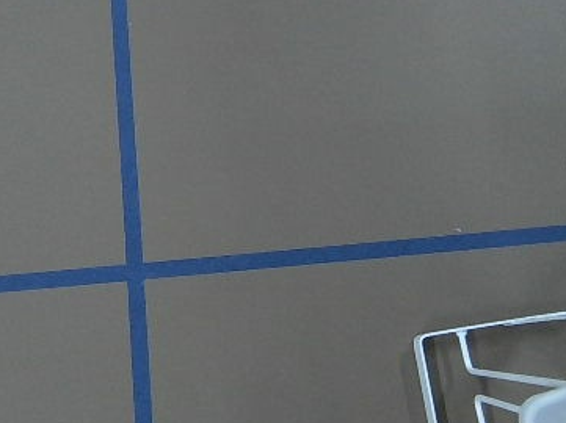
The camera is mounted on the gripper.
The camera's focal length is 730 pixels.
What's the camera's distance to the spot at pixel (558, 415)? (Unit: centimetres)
28.0
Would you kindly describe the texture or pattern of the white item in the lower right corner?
It has an open framework of thin white bars with gaps between them.
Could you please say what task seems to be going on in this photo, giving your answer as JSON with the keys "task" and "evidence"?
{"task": "unclear", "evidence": "No object is seen being handled; only a surface with blue lines and part of a white item are in view."}
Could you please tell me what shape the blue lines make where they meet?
The blue lines meet in the shape of a cross.
